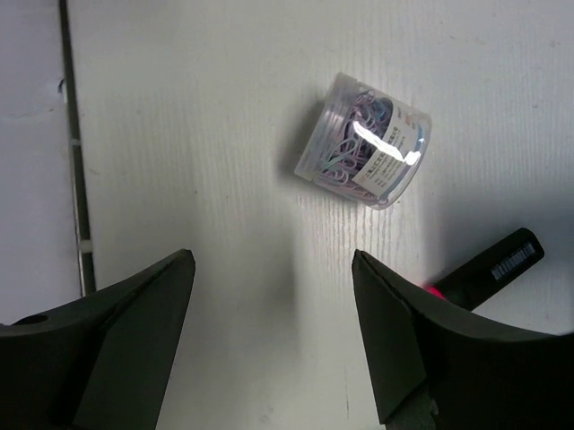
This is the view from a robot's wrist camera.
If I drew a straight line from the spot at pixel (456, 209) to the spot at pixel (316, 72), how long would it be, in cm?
12.7 cm
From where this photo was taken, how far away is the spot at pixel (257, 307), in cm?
22.7 cm
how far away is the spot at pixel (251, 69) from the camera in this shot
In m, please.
0.218 m
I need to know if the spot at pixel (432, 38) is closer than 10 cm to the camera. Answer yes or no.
no
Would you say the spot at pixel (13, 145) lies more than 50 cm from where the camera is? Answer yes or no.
no
